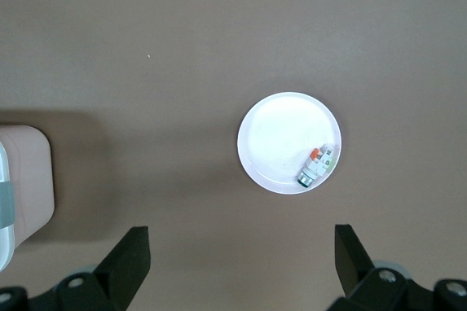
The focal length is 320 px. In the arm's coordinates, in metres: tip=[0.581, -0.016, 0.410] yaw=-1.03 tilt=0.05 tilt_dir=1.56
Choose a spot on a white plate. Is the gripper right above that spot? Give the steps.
White plate: pixel (288, 124)
Where the gripper would land: (264, 129)
Gap right in the image ≈ 0.043 m
Gap up in the image ≈ 0.010 m
Image right, in the arm's axes = (cos(yaw), sin(yaw)) = (cos(-1.03), sin(-1.03)) = (0.515, -0.857)
Image up, in the arm's axes = (-sin(yaw), cos(yaw)) = (0.857, 0.515)
Move = gap right × image right + gap up × image up = 0.043 × (0.515, -0.857) + 0.010 × (0.857, 0.515) = (0.031, -0.032) m
Target = tip + move = (0.581, -0.016) + (0.031, -0.032) = (0.612, -0.048) m
Length of the move = √(0.031² + (-0.032)²) = 0.045 m
Lined up (within 0.02 m)? 0.045 ≥ 0.02, so no
